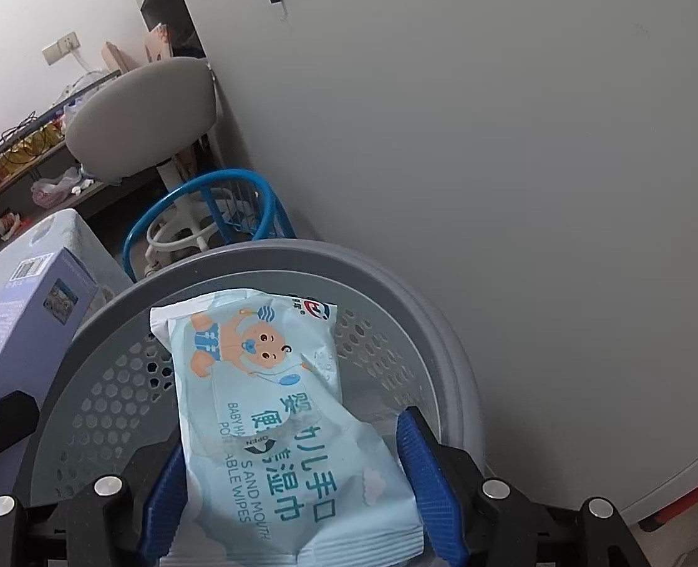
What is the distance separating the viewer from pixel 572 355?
0.25 metres

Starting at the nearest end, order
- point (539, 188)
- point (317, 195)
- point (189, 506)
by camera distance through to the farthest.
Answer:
point (189, 506) → point (539, 188) → point (317, 195)

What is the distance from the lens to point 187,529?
0.257ft

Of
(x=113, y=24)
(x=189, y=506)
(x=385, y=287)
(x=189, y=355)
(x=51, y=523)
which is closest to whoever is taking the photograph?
(x=51, y=523)

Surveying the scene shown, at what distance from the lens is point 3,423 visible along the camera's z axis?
89 mm

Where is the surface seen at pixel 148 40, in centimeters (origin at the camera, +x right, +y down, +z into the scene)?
(-82.0, -109.2, 125.5)

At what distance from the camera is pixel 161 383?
266 mm

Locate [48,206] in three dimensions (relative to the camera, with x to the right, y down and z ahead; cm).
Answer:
(-100.7, -29.3, 99.3)

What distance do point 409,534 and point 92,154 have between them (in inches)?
35.54

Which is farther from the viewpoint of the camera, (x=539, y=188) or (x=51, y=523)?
(x=539, y=188)

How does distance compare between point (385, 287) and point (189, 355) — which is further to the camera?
point (385, 287)

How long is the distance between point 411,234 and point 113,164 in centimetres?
71.6

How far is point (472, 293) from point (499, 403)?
0.13 meters

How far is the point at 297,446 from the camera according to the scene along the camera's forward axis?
9.0 centimetres

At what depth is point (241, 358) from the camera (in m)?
0.11

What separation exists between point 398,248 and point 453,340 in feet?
0.93

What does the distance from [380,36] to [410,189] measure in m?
0.15

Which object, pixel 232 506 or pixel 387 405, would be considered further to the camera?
pixel 387 405

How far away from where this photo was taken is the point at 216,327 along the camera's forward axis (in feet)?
0.39

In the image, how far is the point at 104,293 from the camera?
1.374ft

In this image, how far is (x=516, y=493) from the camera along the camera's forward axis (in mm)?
71

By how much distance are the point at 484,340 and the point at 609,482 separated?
188mm

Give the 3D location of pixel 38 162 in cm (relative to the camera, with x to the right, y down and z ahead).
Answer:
(-117.6, -51.1, 107.5)
